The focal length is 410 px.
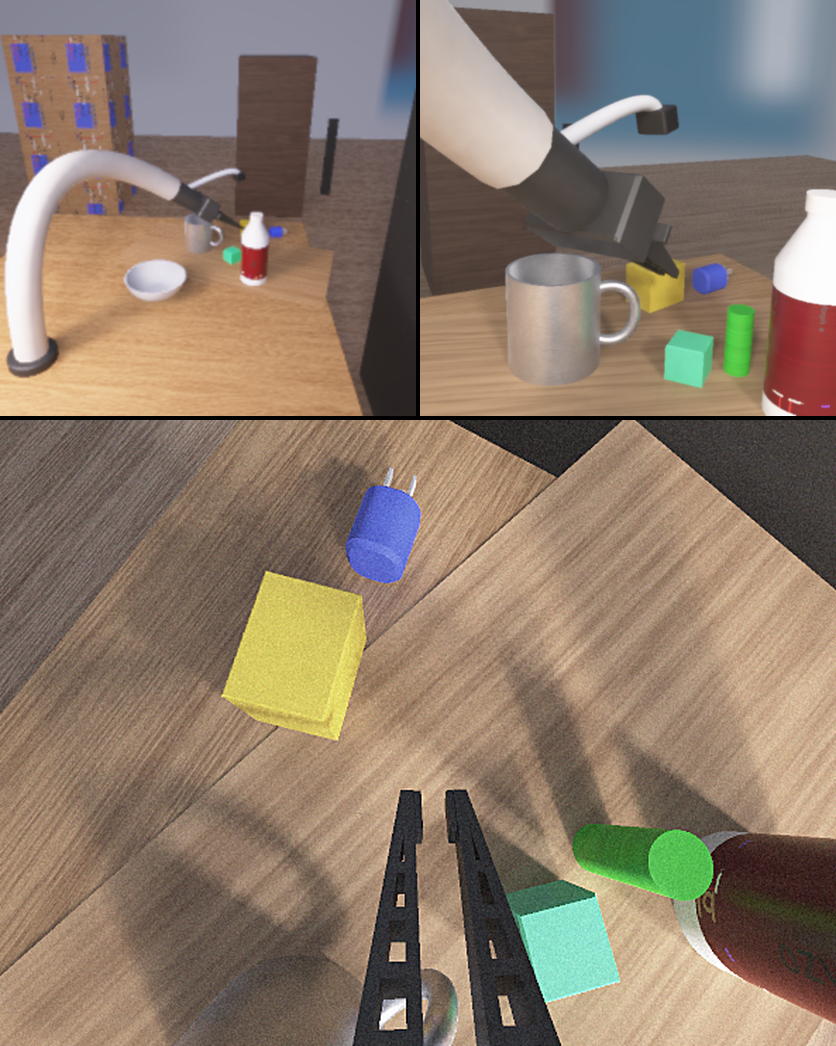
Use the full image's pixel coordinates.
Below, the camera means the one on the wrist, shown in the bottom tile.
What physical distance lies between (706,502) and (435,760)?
22.6 centimetres

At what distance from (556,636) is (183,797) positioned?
0.20 m

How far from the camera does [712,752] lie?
0.714 feet

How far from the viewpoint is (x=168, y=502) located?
0.93 meters

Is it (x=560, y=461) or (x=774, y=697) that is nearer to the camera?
(x=774, y=697)

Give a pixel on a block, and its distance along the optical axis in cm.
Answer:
(565, 938), 16.3 cm

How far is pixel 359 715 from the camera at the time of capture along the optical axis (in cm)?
20.6

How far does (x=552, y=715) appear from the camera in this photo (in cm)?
21.4

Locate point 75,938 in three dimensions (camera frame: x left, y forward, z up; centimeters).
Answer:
(14.9, 17.9, -8.9)

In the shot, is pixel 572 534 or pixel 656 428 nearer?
pixel 572 534

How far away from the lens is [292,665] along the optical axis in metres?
0.16

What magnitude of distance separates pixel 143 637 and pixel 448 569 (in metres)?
0.16

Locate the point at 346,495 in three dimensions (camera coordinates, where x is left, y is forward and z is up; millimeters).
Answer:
(40, 229, 133)

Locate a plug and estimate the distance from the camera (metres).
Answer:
(384, 531), 0.192 metres

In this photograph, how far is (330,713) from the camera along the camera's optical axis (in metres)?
0.17

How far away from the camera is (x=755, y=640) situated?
232mm

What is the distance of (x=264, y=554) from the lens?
0.717 ft

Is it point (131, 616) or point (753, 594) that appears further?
point (753, 594)

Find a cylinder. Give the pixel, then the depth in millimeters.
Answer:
(645, 858), 146 millimeters
